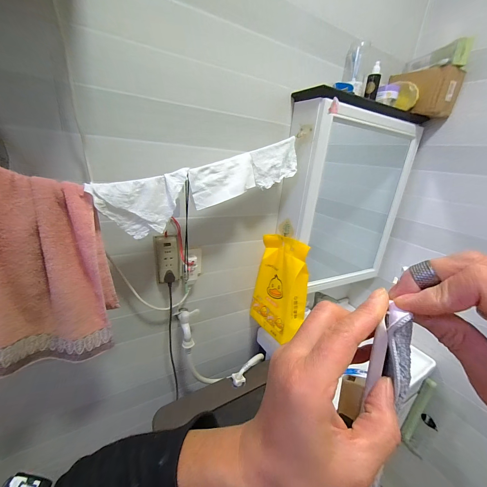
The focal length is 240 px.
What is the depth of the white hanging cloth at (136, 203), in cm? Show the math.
Endpoints: (83, 189), (187, 173)
Physical size ≈ 23.3 cm
Size in pixels = √((187 − 83)² + (189 − 173)²) = 105 px
Depth = focal length × physical size ÷ size in pixels = 240 × 23.3 ÷ 105 = 53.3 cm
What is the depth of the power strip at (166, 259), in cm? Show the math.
Endpoints: (163, 235), (168, 283)
Physical size ≈ 14.5 cm
Size in pixels = √((168 − 163)² + (283 − 235)²) = 48 px
Depth = focal length × physical size ÷ size in pixels = 240 × 14.5 ÷ 48 = 72.5 cm
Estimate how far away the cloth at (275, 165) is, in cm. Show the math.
Endpoints: (253, 172), (296, 156)
Physical size ≈ 13.7 cm
Size in pixels = √((296 − 253)² + (172 − 156)²) = 46 px
Depth = focal length × physical size ÷ size in pixels = 240 × 13.7 ÷ 46 = 71.5 cm
